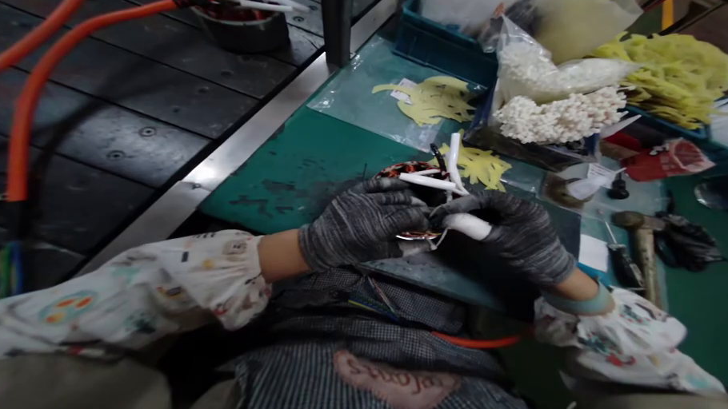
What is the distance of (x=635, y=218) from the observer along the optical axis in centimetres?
35.2

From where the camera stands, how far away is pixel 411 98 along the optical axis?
384mm

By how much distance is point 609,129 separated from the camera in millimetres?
362

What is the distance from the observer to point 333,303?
17.83 inches

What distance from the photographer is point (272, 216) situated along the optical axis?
0.33 metres

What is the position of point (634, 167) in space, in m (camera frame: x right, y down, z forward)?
(0.507, -0.089, 0.402)

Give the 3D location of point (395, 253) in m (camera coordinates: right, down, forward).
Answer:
(0.034, 0.065, 0.265)

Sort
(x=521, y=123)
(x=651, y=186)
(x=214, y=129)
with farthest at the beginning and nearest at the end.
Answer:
(x=651, y=186), (x=214, y=129), (x=521, y=123)

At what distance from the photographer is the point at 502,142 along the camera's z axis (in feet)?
1.19

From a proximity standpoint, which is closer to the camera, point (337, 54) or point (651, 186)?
point (337, 54)

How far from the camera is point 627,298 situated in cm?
23.7

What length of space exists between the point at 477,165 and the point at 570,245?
215mm

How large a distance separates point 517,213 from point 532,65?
225 mm

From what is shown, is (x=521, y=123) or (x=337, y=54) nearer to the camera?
(x=521, y=123)

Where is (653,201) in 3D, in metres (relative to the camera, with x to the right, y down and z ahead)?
(0.534, -0.005, 0.402)

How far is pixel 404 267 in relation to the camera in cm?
33.1

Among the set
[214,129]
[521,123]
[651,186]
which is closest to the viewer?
[521,123]

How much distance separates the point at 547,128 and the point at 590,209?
0.780 ft

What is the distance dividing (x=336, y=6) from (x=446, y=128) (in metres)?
0.26

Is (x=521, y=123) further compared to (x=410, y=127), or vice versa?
(x=410, y=127)

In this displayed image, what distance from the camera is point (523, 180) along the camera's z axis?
1.242 feet

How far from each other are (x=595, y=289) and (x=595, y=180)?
9.42 inches

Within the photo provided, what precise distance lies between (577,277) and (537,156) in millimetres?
251
